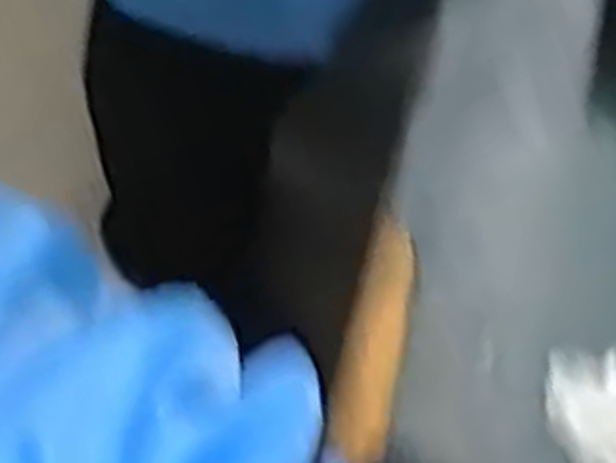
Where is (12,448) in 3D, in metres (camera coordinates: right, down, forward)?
(-0.066, 0.049, 0.292)

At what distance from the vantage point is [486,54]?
0.527 meters

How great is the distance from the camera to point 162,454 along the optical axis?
0.289m

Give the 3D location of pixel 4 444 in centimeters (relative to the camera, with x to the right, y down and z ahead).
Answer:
(-6.8, 4.8, 29.2)

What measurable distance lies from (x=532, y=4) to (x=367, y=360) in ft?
0.570

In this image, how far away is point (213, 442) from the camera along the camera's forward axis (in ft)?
0.949

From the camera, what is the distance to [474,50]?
20.81 inches

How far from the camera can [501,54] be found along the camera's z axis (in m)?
0.525

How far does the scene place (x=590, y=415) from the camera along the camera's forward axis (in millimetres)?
429

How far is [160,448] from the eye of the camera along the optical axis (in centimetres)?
29.1

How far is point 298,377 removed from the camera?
0.309 m

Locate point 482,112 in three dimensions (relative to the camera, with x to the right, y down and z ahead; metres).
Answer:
(0.071, -0.048, 0.526)

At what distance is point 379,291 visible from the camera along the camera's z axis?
0.445m
